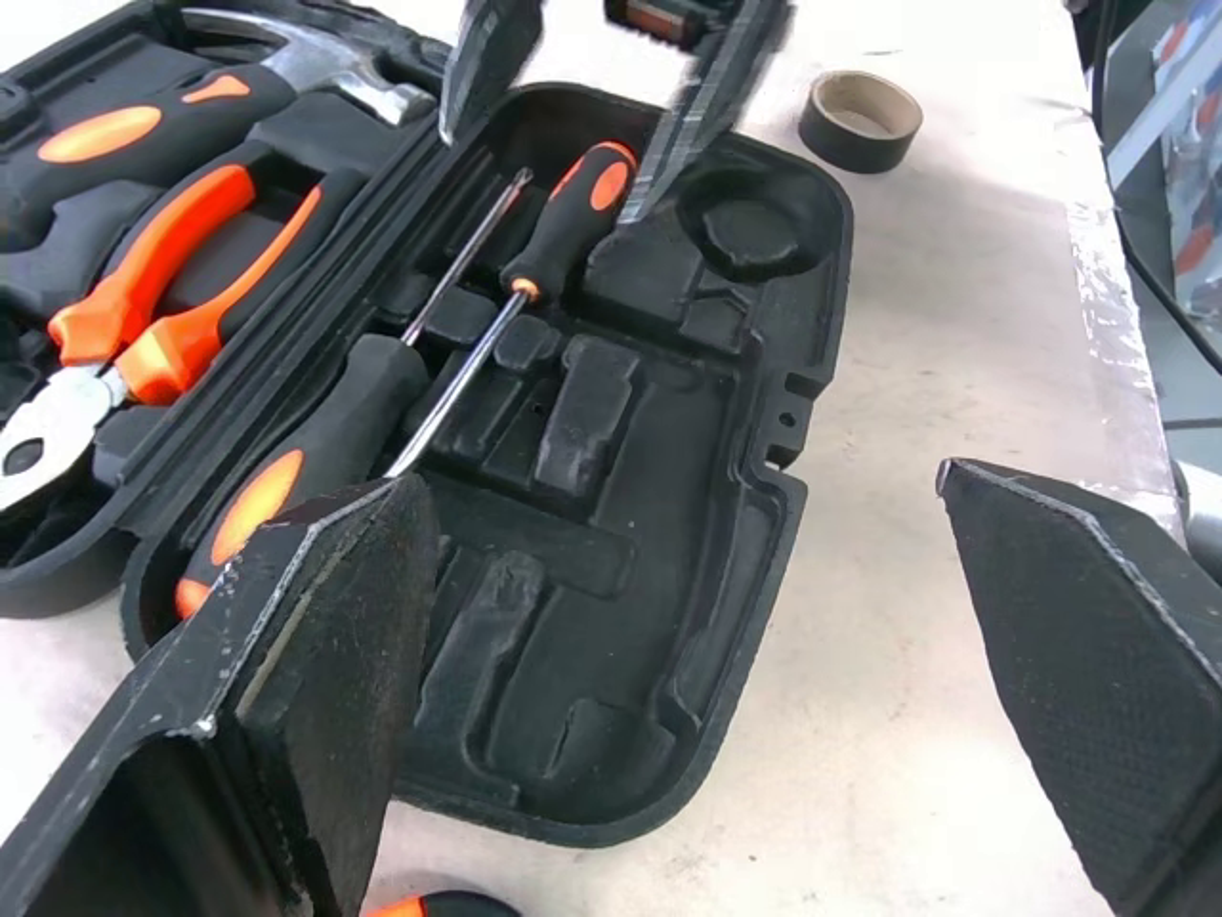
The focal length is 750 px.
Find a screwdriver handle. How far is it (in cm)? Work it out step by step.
Position in the image: (579, 214)
Opposite edges: (546, 205), (600, 238)
Span in pixels = √((600 − 546)² + (238 − 205)²) = 63 px
Actual span ≈ 2.0 cm
Distance = focal length × actual span ÷ span in pixels = 750 × 2.0 ÷ 63 = 23.8 cm
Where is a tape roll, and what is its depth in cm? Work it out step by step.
Position in the image: (860, 125)
Opposite edges: (805, 104), (911, 139)
Span in pixels = √((911 − 805)² + (139 − 104)²) = 112 px
Actual span ≈ 4.5 cm
Distance = focal length × actual span ÷ span in pixels = 750 × 4.5 ÷ 112 = 30.1 cm
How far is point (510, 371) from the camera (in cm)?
20.9
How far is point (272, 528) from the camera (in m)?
0.072
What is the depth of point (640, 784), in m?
0.162
